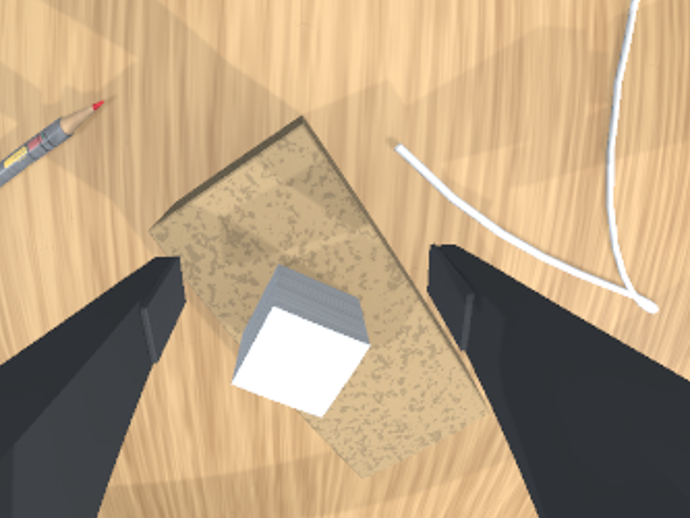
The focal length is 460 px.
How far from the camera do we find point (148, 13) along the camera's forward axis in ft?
0.496

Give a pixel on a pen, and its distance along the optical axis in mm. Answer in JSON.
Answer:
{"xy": [3, 173], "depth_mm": 159}

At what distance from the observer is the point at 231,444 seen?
0.233 metres

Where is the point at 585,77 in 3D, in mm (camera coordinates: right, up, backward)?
(111, 76, -178)

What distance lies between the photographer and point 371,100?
0.569 feet

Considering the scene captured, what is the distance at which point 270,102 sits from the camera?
0.558 ft

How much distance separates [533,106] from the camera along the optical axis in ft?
0.592

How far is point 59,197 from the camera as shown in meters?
0.175

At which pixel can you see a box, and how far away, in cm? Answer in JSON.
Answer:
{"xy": [345, 255], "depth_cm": 15.3}

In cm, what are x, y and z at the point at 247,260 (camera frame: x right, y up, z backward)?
(-3.2, -0.1, -15.1)

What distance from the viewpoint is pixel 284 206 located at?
5.71 inches

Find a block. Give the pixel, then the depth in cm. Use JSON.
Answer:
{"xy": [301, 342], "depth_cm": 12.9}

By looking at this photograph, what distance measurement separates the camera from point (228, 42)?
15.9cm
